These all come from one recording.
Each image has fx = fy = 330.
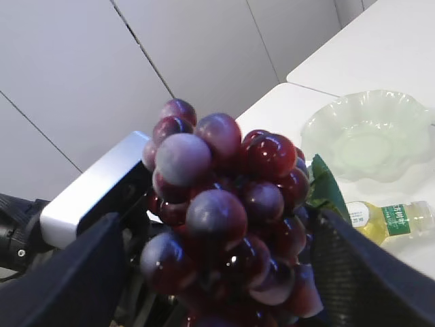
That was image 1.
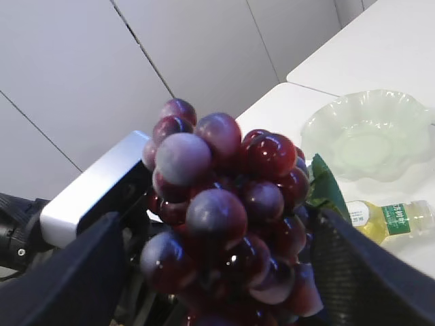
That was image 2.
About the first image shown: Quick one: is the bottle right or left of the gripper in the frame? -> Right.
